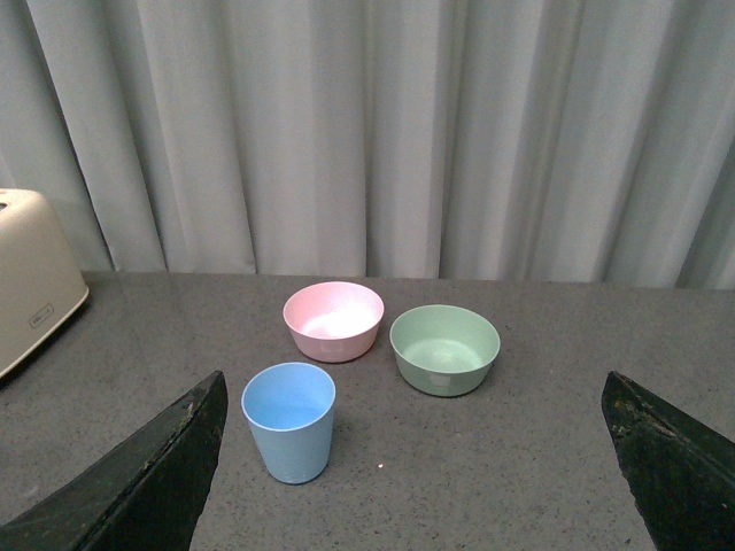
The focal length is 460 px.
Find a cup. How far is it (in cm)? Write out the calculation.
Position in the image: (287, 402)
Opposite edges: (280, 480), (292, 362)
Apparent size = √((292 − 280)² + (480 − 362)²) = 119 px
True size ≈ 10.0 cm
Depth = focal length × true size / apparent size = 460 × 10.0 / 119 = 38.7 cm
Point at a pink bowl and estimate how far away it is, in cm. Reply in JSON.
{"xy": [333, 318], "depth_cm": 59.9}
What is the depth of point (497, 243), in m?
0.681
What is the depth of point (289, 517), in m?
0.369
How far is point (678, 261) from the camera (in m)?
0.669
